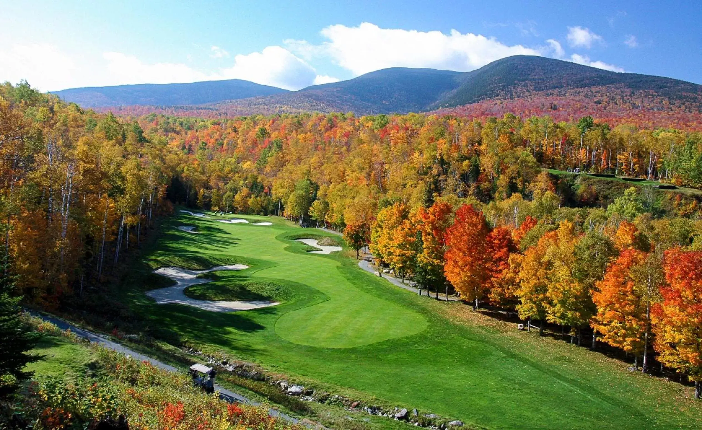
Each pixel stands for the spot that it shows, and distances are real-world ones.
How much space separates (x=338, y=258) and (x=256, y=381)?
46.1m

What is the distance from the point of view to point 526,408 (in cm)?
2489

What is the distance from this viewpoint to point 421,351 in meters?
33.4

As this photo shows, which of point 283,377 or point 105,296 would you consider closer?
point 283,377

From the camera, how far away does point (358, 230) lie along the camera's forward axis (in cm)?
7606

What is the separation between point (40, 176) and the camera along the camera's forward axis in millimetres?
34250

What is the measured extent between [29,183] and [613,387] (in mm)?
47352

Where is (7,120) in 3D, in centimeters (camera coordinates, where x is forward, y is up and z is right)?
(3441, 765, -2784)

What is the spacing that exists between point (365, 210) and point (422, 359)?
4673cm

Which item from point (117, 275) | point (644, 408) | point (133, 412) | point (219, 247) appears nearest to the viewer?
point (133, 412)

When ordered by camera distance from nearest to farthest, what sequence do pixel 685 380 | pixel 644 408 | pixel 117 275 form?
pixel 644 408
pixel 685 380
pixel 117 275

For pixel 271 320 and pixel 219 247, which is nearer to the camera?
pixel 271 320

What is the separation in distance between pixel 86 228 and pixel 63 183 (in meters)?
4.91

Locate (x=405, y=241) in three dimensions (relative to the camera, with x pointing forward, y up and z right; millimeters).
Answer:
(56344, -3549, 7264)

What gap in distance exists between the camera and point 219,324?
36906 mm

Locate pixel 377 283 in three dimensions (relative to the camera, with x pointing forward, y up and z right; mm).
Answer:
(55250, -8962, 3480)

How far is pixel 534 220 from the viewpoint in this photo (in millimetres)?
61812

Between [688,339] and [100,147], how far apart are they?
74.8 metres

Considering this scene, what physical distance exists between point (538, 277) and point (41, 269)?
42.6 metres

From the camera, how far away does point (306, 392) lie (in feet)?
82.4

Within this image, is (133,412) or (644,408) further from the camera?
(644,408)

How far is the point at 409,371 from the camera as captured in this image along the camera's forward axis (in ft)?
96.3

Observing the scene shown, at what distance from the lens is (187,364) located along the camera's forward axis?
2467 cm
